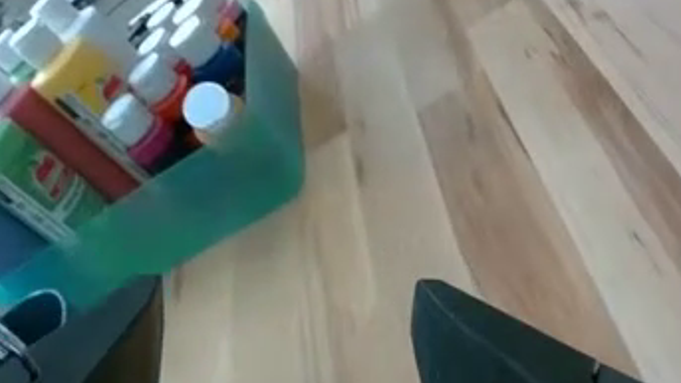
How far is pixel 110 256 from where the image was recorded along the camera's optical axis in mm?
415

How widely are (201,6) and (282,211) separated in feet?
0.492

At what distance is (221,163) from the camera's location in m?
0.370

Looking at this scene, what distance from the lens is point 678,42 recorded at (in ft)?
1.009

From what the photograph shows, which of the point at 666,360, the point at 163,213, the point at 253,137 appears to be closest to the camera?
the point at 666,360

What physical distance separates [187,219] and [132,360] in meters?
0.330

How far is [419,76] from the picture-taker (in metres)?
0.407

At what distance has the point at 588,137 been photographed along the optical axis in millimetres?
301

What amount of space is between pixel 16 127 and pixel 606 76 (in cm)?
34.1

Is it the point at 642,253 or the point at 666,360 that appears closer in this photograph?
the point at 666,360

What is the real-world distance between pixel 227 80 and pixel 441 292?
1.101 ft

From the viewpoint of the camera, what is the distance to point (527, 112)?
1.091 ft

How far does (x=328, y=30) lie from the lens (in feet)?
1.700

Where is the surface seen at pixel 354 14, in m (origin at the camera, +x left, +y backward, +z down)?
(-0.008, -0.510, -0.137)

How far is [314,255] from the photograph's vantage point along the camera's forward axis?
354mm

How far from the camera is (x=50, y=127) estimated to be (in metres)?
0.422

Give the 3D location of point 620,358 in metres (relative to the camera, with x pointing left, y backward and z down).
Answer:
(-0.092, -0.230, 0.056)

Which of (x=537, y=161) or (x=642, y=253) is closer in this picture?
(x=642, y=253)

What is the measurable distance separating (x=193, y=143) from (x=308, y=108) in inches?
3.51

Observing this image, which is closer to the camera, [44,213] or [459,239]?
[459,239]

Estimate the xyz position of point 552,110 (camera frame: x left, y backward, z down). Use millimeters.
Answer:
(-98, -324, -38)

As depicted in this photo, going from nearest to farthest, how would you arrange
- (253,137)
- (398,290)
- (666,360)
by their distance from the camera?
(666,360), (398,290), (253,137)

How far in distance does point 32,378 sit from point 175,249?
1.178 feet
